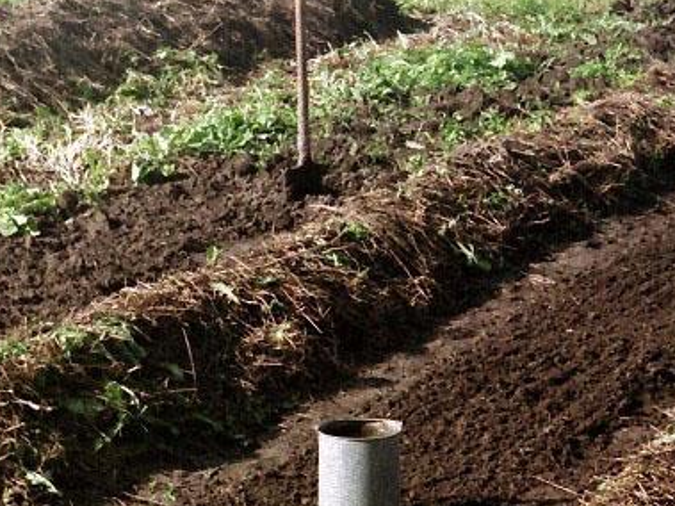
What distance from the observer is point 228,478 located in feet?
19.1

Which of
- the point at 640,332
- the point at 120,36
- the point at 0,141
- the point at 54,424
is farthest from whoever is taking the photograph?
the point at 120,36

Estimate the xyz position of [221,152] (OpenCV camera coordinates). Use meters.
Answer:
(-0.55, -0.48, 8.92)

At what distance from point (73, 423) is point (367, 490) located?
3.95ft

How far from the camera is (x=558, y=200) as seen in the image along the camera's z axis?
327 inches

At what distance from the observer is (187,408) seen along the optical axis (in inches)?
246

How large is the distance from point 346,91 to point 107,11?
1.97 meters

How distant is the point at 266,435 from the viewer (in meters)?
6.18

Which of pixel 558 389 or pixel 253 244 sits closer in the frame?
pixel 558 389

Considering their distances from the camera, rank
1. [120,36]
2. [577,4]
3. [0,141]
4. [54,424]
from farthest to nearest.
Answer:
[577,4] > [120,36] > [0,141] > [54,424]

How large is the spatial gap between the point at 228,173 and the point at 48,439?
2.97 m

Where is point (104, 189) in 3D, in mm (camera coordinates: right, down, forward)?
(-1051, -286, 8400)

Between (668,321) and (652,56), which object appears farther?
(652,56)

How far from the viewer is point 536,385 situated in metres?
6.43

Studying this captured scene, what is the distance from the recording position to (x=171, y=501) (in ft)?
18.5

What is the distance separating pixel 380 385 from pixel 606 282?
1380 mm

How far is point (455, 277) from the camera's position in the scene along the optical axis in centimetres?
751

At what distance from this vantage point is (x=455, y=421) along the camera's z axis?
618 cm

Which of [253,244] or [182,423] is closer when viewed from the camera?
[182,423]

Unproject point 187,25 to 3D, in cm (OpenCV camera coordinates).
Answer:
(-91, -138, 1126)

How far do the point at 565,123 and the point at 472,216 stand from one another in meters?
1.43

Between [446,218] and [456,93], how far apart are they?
2292 mm

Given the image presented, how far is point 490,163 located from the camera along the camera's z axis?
833cm
